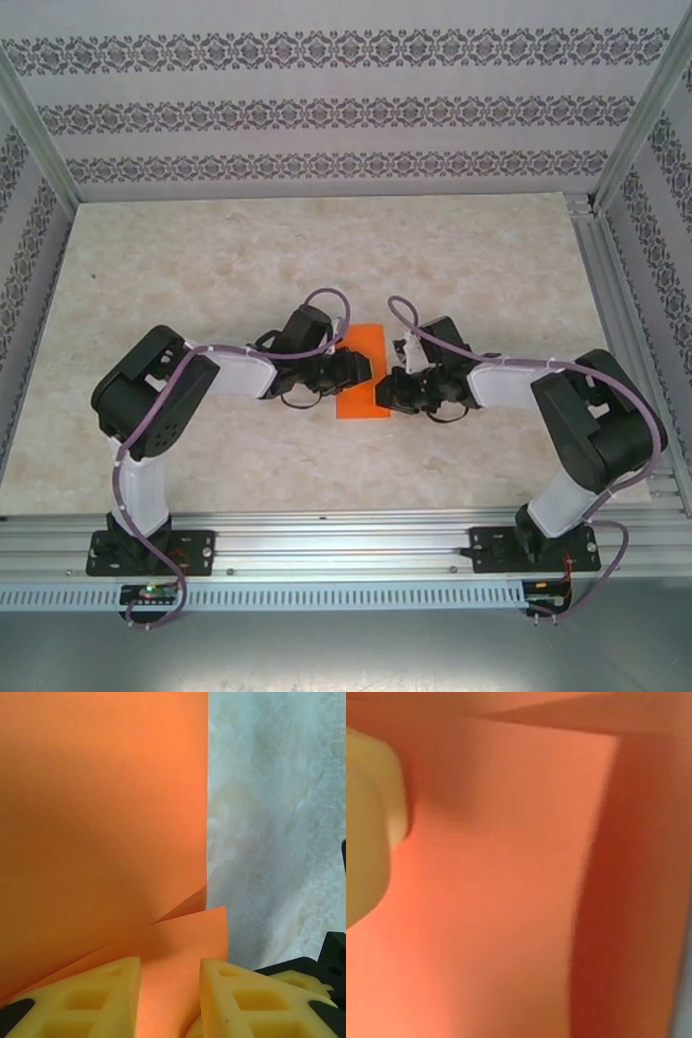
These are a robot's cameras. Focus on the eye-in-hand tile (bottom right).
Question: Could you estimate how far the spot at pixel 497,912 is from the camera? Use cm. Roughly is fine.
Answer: 9 centimetres.

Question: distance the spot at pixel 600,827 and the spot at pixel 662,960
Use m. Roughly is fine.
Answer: Estimated: 0.02 metres.

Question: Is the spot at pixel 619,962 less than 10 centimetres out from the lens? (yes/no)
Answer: yes

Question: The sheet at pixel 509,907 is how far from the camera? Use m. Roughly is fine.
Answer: Around 0.09 metres.

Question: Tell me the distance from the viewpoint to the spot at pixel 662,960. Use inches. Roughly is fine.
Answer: Close to 3 inches.

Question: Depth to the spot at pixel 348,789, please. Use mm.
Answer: Looks like 68 millimetres.

